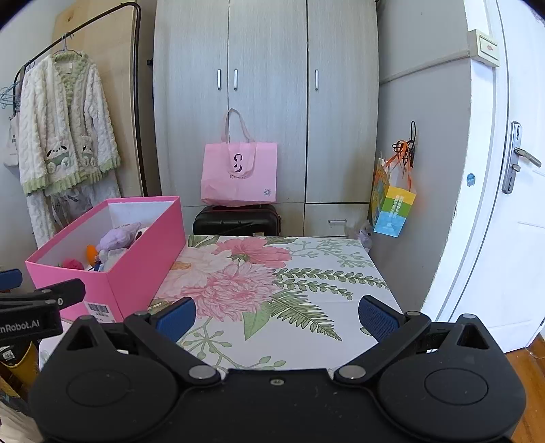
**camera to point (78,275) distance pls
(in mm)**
About 252 mm

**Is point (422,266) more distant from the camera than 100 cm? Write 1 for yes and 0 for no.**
0

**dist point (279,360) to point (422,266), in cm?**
About 67.0 cm

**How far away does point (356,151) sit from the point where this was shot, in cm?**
About 111.8 cm

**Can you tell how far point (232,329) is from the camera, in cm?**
About 33.5 cm

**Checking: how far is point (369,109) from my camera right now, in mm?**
About 1022 mm

